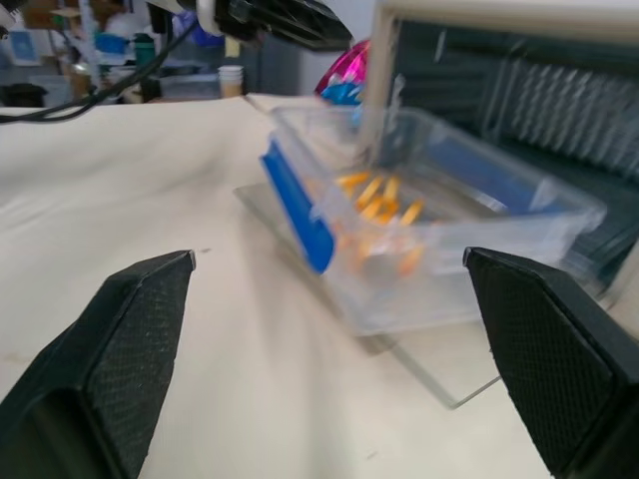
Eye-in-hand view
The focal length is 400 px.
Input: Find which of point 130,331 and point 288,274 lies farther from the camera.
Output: Point 288,274
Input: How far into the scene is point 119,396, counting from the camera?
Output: 0.062 m
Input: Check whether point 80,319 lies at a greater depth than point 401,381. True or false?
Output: False
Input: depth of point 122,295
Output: 0.069 m
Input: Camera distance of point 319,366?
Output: 0.226 m
